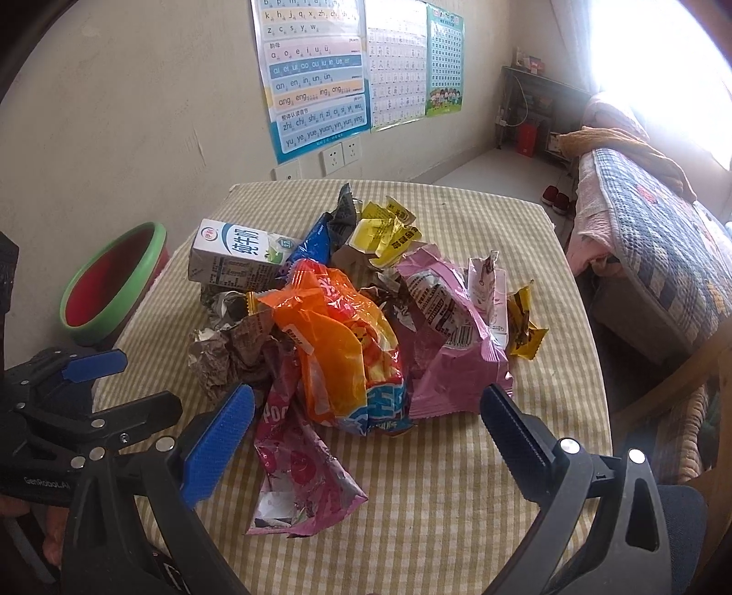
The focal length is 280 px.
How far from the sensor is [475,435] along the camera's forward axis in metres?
0.179

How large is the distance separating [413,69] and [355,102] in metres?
0.370

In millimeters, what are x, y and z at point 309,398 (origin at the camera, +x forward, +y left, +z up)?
(156, 33, -53)

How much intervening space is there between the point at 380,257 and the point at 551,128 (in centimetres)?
243.3

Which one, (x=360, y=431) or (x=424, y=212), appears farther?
(x=424, y=212)

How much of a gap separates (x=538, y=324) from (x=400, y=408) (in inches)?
6.65

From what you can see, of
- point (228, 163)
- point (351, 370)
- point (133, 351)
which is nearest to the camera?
point (351, 370)

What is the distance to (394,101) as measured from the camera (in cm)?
84.7

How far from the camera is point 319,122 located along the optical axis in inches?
26.94

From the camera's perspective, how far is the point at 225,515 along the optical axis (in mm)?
143

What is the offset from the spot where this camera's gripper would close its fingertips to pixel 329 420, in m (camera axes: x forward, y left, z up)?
(0.035, 0.024, -0.033)

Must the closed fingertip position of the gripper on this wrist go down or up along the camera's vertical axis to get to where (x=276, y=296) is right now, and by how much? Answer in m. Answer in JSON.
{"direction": "up", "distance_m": 0.042}

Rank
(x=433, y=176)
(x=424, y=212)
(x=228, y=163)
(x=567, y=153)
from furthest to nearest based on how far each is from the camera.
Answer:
(x=433, y=176), (x=567, y=153), (x=228, y=163), (x=424, y=212)

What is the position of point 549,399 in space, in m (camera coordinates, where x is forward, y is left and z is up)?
(0.188, -0.151, -0.075)

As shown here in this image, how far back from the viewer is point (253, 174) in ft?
2.053

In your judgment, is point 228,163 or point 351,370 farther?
point 228,163

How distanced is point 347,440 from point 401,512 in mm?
65

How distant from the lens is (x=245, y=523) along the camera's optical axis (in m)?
0.140

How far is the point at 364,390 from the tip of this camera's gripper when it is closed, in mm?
28

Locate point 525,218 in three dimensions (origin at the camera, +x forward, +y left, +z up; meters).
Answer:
(0.352, -0.234, 0.133)

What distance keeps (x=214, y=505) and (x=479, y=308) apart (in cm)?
26.2

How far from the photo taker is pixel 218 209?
41.3cm

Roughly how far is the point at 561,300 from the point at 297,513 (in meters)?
0.308

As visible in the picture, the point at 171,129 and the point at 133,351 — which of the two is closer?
the point at 133,351

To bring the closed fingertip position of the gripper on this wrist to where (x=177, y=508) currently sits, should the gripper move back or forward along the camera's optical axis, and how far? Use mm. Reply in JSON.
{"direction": "back", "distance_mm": 89}

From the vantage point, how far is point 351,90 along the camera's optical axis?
27.09 inches

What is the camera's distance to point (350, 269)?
294 mm
